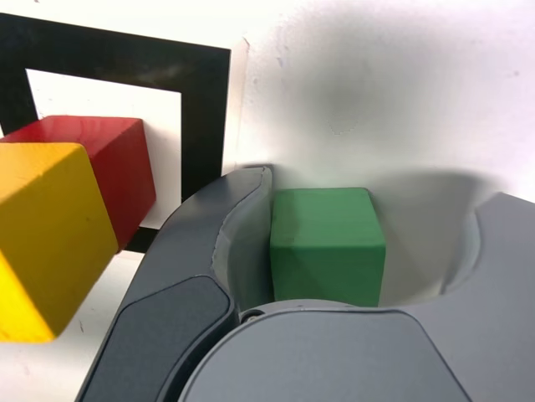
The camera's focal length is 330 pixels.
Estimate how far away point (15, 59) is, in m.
0.12
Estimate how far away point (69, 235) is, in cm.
8.9
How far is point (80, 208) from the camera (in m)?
0.09
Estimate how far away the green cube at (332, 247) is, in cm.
11.3
